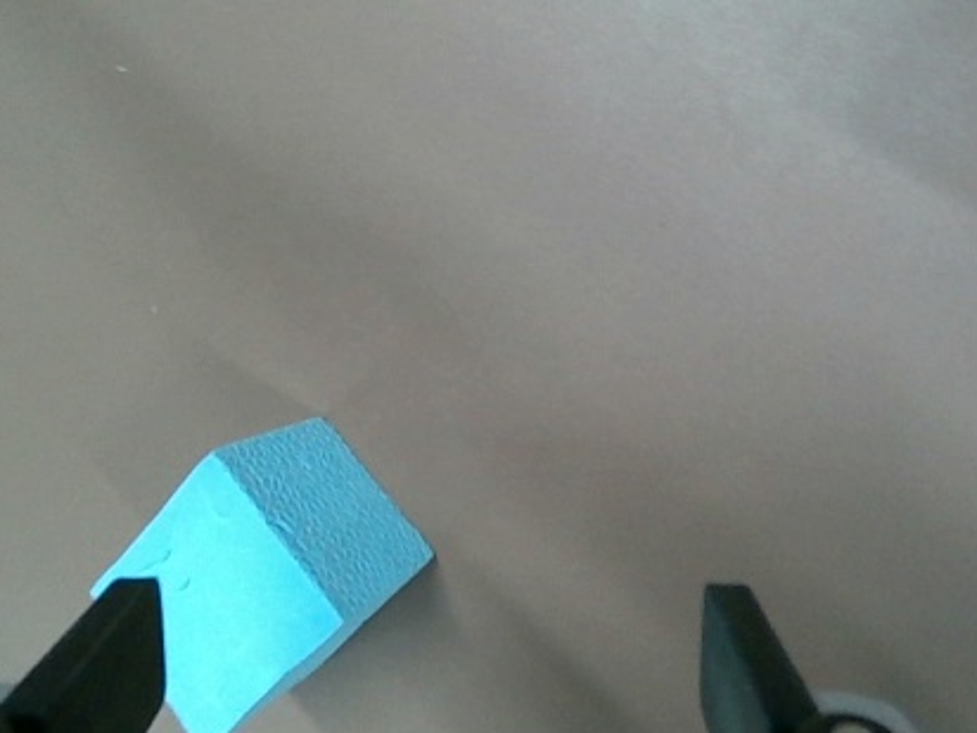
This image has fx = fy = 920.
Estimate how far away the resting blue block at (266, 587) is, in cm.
25.6
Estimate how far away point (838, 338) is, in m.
0.26
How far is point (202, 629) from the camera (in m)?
0.26
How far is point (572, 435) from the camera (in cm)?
28.4
